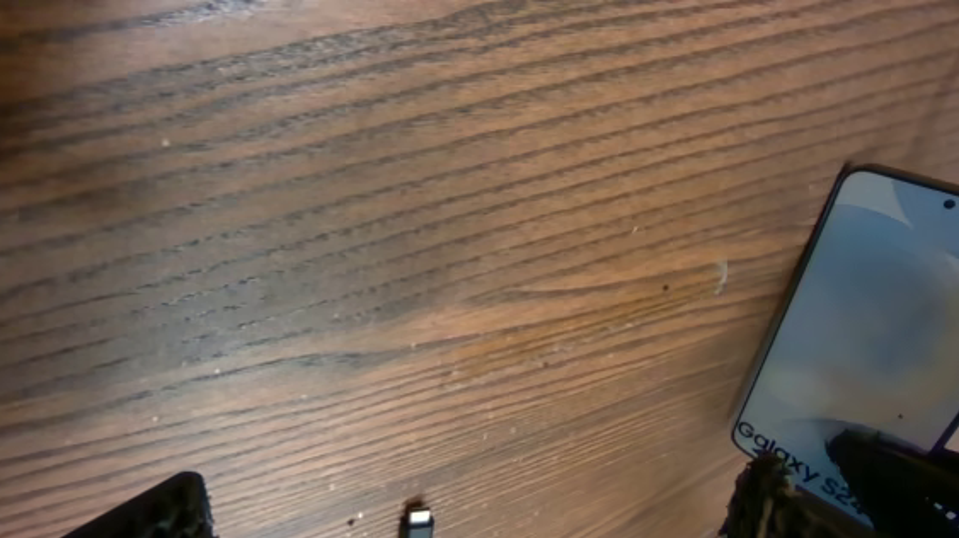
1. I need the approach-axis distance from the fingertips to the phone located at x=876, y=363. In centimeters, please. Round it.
The approach-axis offset between the TCP and the phone located at x=876, y=363 is 14 centimeters.
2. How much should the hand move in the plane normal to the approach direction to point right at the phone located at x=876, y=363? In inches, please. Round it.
To center the phone located at x=876, y=363 on the tool axis, the gripper moves 7 inches right and 2 inches down.
